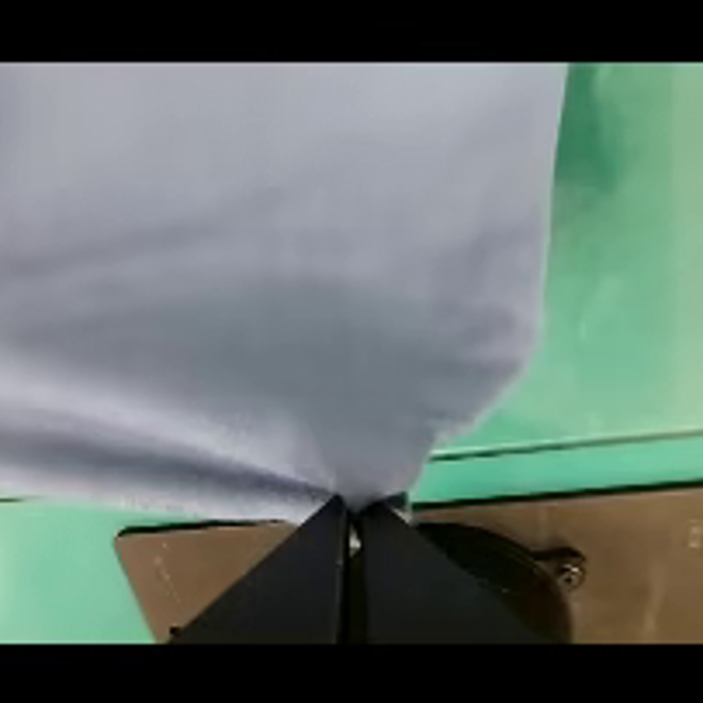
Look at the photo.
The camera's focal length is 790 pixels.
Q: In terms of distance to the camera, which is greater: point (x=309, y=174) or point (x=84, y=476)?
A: point (x=84, y=476)
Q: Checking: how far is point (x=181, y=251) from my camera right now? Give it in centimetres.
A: 27.1
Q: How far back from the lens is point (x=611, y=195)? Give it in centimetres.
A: 25.3
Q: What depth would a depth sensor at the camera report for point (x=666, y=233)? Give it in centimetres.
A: 25.6
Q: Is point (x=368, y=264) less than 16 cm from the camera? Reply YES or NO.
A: NO.
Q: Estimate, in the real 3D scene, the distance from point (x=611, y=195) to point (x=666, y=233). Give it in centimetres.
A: 2.2
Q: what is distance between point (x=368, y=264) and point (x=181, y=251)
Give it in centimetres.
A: 6.4
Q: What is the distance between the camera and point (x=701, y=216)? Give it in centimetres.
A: 25.3
